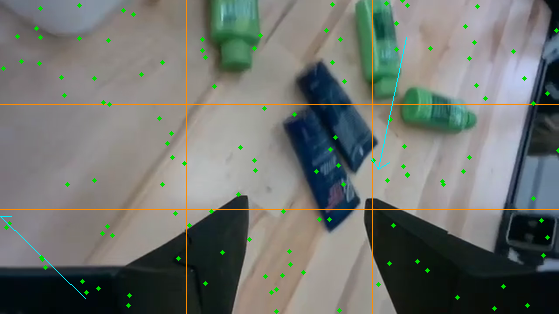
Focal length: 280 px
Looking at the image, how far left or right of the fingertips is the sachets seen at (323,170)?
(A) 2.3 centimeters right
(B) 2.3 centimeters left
A
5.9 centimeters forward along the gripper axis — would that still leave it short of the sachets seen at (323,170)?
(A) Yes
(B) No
A
